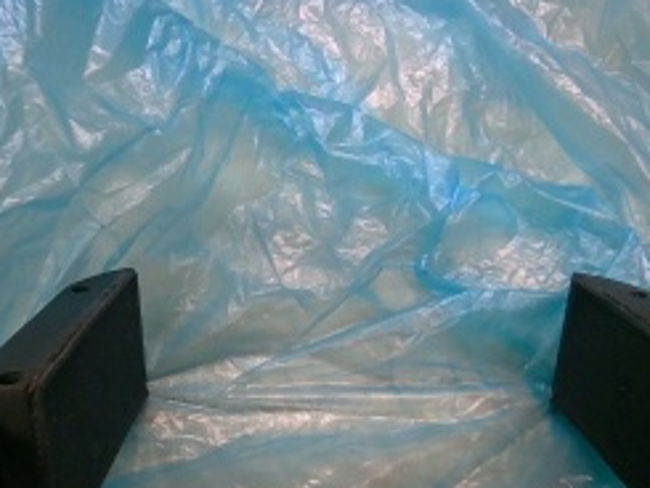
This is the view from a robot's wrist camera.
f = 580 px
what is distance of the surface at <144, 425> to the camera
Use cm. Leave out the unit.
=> 10.8
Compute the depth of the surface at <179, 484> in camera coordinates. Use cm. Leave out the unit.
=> 11.3
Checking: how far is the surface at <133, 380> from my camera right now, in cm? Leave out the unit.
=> 9.6
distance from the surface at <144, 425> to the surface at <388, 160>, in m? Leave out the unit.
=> 0.083
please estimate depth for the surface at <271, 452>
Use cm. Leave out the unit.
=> 12.3
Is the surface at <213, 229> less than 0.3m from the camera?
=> Yep.
